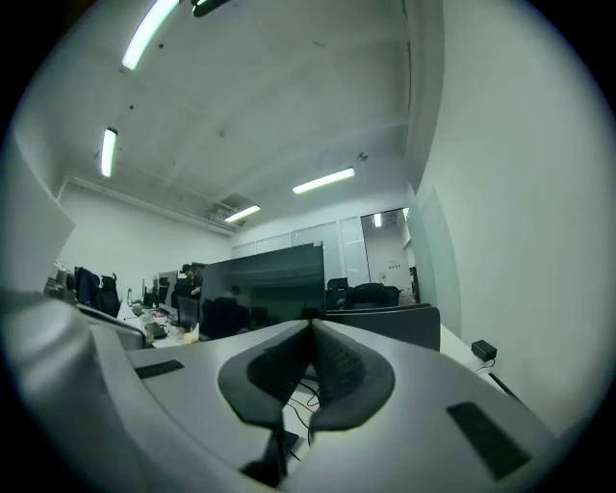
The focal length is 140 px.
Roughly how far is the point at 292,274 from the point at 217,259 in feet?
18.79

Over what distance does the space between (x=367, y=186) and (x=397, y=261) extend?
6.535ft

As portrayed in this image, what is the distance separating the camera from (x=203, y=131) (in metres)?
2.02

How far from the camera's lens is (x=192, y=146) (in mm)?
2257

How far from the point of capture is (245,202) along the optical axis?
5.04 meters

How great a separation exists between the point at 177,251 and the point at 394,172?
22.300 ft

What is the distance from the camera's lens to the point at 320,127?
254.0cm

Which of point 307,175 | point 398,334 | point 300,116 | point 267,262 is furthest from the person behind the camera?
point 307,175

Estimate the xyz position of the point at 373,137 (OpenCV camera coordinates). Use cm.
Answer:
(148.3, -257.9, 276.3)

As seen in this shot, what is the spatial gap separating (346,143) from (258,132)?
6.592 ft

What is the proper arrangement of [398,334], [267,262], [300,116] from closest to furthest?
[398,334], [267,262], [300,116]

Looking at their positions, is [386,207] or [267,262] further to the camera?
[386,207]

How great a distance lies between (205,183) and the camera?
3.69 m

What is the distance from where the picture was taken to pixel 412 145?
2.56m

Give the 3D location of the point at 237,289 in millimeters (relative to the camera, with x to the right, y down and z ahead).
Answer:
(-279, 159, 513)

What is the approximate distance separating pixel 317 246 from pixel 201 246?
5.69 metres

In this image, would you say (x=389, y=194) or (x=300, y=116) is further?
(x=389, y=194)

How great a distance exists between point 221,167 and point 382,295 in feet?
14.63

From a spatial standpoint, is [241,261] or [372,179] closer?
[241,261]

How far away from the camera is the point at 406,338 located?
32.2 centimetres

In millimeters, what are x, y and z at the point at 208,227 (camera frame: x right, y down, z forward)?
(-3572, -706, 4493)

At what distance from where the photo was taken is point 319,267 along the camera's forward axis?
39.8cm

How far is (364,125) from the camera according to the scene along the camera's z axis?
2344mm
